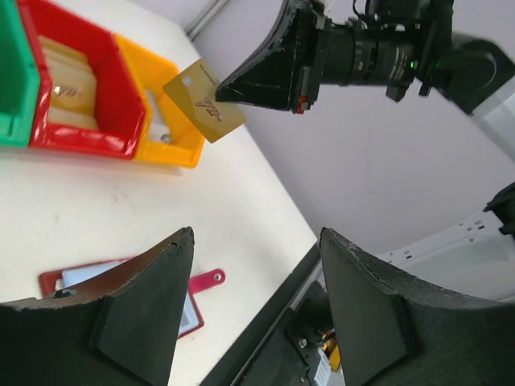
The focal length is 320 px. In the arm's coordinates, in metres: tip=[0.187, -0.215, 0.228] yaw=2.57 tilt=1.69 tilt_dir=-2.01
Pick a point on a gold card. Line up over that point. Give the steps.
Gold card: pixel (191, 88)
Going straight down, the gripper lands at: (49, 364)
Offset right in the picture ≈ -0.036 m (as if seen from straight overhead; perspective puts the point's pixel right of the landing spot)
Offset up in the picture ≈ 0.217 m
Picture right, in the arm's axes = (cos(yaw), sin(yaw)) = (cos(2.57), sin(2.57)) = (-0.841, 0.541)
Picture up, in the arm's axes = (-sin(yaw), cos(yaw)) = (-0.541, -0.841)
Move = offset right × picture right + offset up × picture up = -0.036 × (-0.841, 0.541) + 0.217 × (-0.541, -0.841) = (-0.087, -0.202) m
New position = tip + move = (0.187, -0.215) + (-0.087, -0.202) = (0.100, -0.417) m
Distance to move = √((-0.087)² + (-0.202)²) = 0.220 m
Lined up to begin with (within 0.02 m)? 0.220 ≥ 0.02, so no
